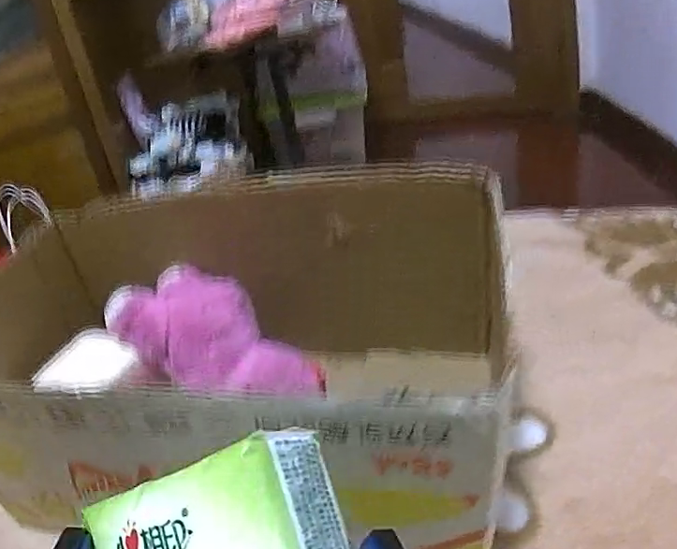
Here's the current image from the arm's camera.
**From where this photo was taken, how far away is pixel column 154, row 85 in cm? Number only.**
145.0

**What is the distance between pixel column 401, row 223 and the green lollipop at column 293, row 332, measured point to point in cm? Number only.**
can't see any green lollipop

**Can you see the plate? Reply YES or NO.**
NO

